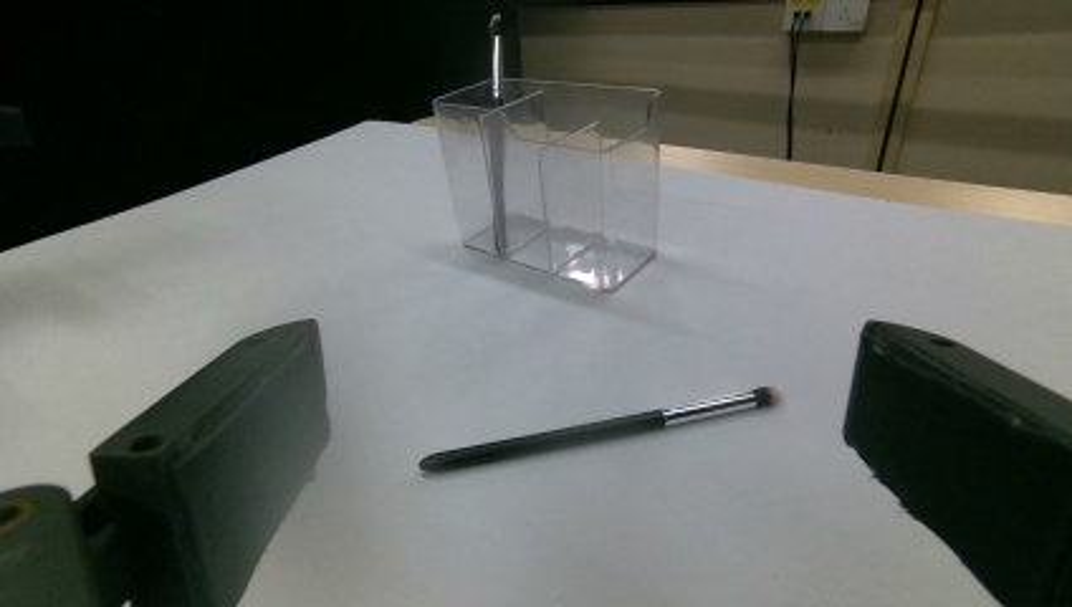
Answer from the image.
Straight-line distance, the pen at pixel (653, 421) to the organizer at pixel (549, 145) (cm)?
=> Approx. 15.0 cm.
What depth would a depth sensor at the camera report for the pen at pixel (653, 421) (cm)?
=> Approx. 23.0 cm.
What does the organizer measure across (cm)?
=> Approx. 13.1 cm.
